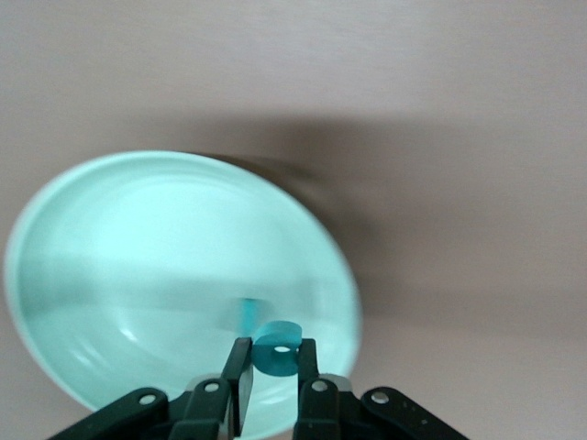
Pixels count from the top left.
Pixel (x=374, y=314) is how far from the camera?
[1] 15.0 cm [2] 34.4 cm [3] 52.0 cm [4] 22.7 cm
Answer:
4
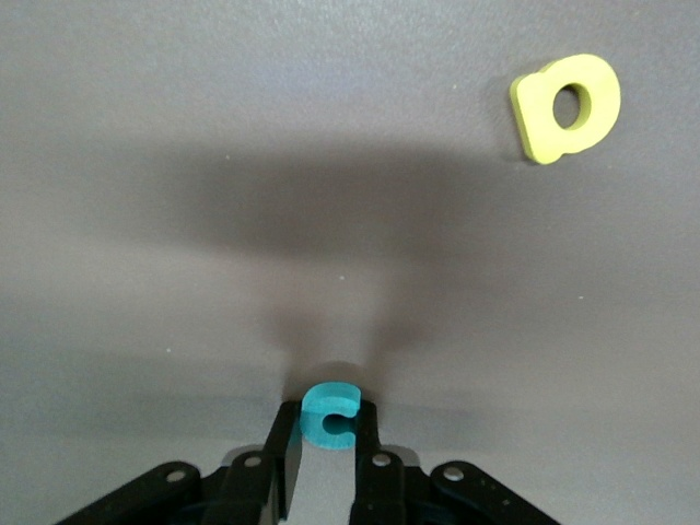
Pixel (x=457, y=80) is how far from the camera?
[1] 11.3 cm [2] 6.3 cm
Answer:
1
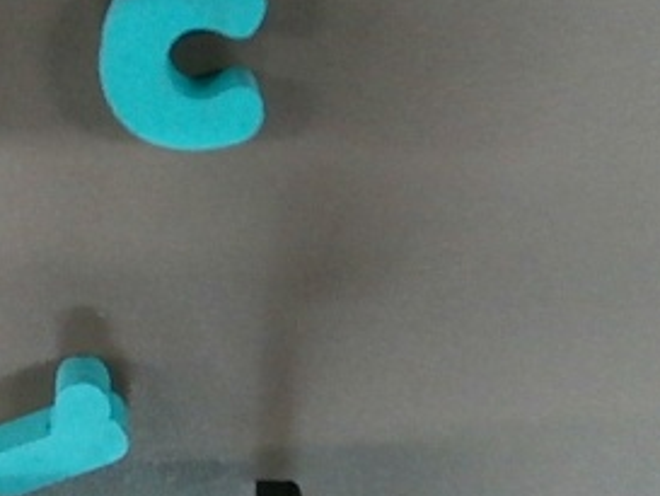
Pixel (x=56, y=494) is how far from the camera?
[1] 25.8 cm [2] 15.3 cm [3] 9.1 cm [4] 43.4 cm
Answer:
2
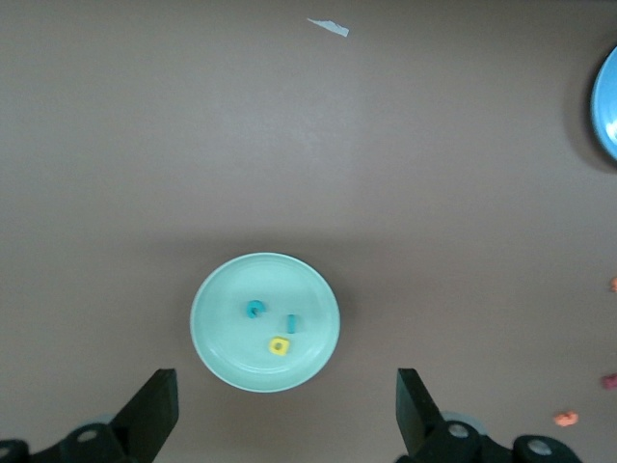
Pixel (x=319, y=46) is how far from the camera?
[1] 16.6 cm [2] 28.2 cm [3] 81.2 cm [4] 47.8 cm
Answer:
4
